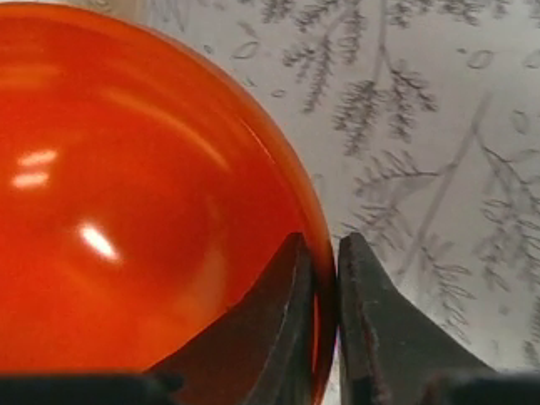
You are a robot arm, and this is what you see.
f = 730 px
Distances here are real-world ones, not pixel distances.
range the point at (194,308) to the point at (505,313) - 97 mm.
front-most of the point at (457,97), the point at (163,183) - The point at (163,183).
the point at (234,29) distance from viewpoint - 234 mm.
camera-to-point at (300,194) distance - 133 mm.
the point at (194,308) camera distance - 179 mm.
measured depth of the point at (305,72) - 226 mm.
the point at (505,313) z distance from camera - 217 mm.
